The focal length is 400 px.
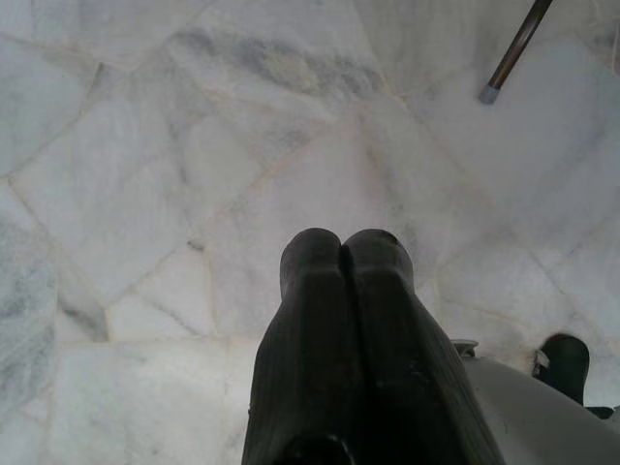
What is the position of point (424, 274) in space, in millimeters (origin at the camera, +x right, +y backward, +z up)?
(179, -625, -67)

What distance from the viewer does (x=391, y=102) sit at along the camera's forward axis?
0.65 m

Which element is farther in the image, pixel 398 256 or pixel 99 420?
pixel 99 420

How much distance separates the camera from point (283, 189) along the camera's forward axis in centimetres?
65.6

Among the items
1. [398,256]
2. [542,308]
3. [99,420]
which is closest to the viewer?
[398,256]

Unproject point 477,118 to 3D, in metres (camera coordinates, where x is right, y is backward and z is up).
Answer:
(0.265, -0.629, 0.184)

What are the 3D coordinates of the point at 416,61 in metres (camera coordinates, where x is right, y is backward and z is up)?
(0.171, -0.644, 0.283)

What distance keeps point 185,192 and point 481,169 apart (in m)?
0.49

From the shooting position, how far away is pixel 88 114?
27.75 inches

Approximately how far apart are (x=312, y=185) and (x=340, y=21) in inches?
11.21

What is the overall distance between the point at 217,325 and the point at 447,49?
1.951 feet

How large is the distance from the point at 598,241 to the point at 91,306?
0.84m

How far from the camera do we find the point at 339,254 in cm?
8.6

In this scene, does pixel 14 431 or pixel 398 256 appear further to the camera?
pixel 14 431

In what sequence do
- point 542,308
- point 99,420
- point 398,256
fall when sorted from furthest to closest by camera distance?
1. point 99,420
2. point 542,308
3. point 398,256

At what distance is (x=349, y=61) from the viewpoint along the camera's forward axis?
65.6 centimetres

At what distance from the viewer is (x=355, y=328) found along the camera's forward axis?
0.06m

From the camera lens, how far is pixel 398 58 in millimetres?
648

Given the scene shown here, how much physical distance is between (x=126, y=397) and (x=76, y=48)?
635mm

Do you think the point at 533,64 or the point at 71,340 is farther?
the point at 71,340

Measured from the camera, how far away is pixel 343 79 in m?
0.66

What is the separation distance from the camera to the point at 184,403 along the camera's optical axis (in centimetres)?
65.7

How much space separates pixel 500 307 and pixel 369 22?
0.51 meters
